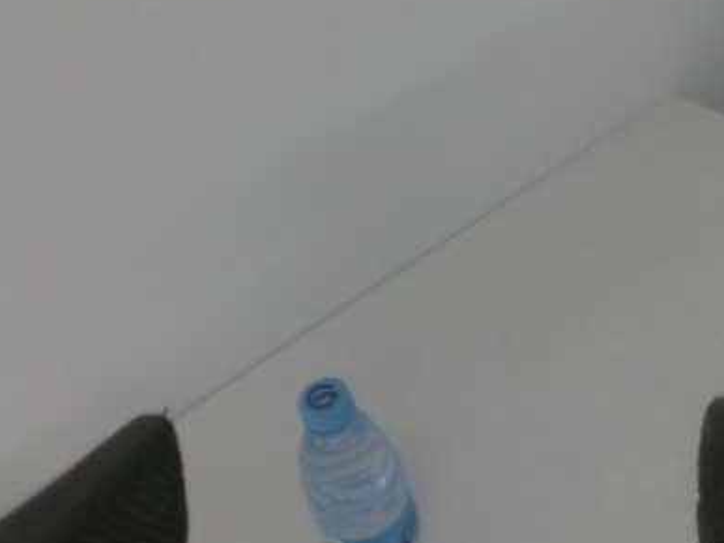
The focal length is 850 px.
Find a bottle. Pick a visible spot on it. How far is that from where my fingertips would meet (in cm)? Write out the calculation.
Where the fingertips would meet: pixel (444, 470), depth ≈ 11.9 cm
Bottle: pixel (354, 480), depth ≈ 52.5 cm
Forward = object depth − fingertip depth = 52.5 − 11.9 = 40.6 cm
Right of the fingertips ≈ -4.2 cm
Down from the fingertips ≈ 11.2 cm
Distance = √(forward² + right² + down²) = √(40.6² + (-4.2)² + 11.2²) = 42.3 cm
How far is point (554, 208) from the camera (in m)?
0.849
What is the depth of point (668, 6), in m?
0.876
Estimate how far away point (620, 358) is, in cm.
69.7
